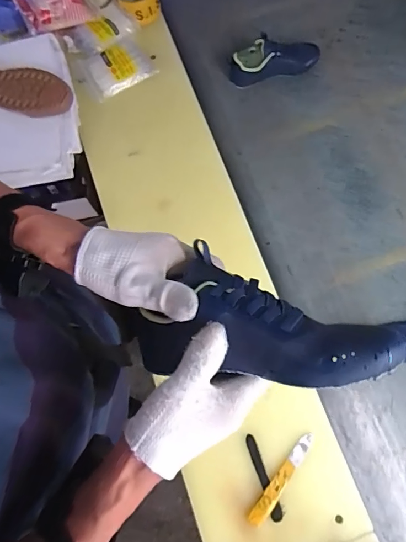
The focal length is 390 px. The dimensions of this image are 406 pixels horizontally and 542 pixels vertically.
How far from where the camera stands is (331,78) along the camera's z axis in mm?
939

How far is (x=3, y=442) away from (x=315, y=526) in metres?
0.542

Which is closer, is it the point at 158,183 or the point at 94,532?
the point at 94,532

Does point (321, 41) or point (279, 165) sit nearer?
point (279, 165)

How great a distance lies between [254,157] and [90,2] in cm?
52.2

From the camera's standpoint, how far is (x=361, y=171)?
87.4 centimetres

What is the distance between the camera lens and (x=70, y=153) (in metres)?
0.829

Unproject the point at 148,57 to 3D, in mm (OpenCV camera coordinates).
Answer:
(-121, -475, 893)

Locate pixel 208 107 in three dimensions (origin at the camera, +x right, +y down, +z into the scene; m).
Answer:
(0.015, -0.385, 0.940)

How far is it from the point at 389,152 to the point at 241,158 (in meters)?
0.337

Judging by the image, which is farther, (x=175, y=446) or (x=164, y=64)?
(x=164, y=64)

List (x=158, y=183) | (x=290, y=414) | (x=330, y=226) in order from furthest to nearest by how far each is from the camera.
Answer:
(x=158, y=183) → (x=330, y=226) → (x=290, y=414)

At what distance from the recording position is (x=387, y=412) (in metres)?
0.738

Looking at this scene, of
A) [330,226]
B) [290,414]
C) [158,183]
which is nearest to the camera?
[290,414]

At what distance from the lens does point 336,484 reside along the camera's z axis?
651 mm

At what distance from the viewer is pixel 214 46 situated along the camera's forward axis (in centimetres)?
96.2

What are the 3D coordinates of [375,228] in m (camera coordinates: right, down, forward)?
(0.366, -0.090, 0.824)

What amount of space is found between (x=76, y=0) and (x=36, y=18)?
0.320 feet

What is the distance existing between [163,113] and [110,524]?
0.830 m

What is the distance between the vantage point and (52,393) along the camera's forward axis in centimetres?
36.7

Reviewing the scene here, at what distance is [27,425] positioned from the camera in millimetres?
341

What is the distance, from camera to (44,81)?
2.699 feet

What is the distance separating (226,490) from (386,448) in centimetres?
30.3
